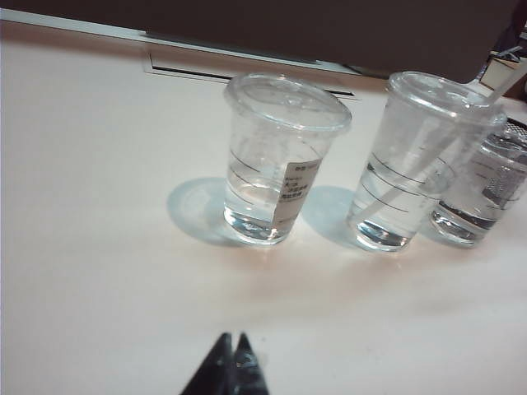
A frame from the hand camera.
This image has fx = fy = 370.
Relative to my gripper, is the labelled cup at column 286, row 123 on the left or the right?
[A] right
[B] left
A
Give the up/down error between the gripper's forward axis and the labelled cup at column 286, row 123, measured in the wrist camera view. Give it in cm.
Up by 0.2 centimetres.
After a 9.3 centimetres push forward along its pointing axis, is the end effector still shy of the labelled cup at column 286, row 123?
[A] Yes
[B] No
A
